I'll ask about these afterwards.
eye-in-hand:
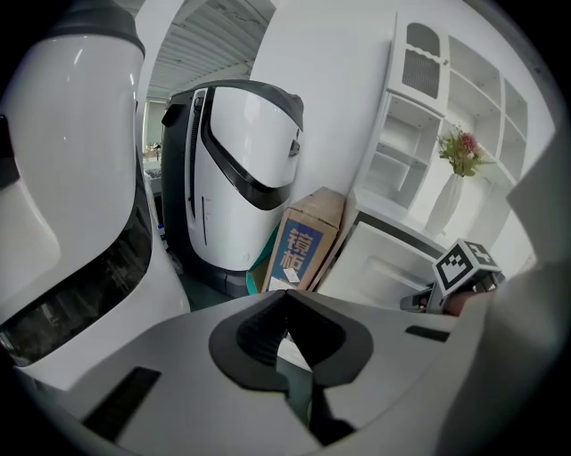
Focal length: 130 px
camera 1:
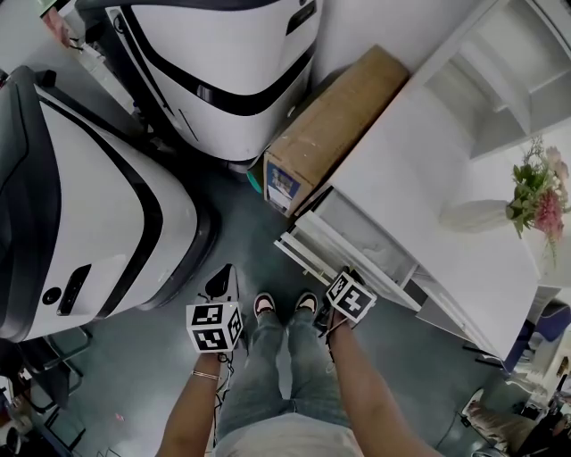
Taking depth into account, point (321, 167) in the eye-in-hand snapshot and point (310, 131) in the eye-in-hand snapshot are 256 mm apart.
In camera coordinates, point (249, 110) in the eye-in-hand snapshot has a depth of 347 mm.
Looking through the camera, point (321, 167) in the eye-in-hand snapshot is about 828 mm away.
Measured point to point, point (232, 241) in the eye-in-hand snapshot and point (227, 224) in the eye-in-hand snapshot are 87 mm apart.
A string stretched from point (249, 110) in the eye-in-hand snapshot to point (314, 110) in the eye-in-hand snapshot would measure 602 mm.
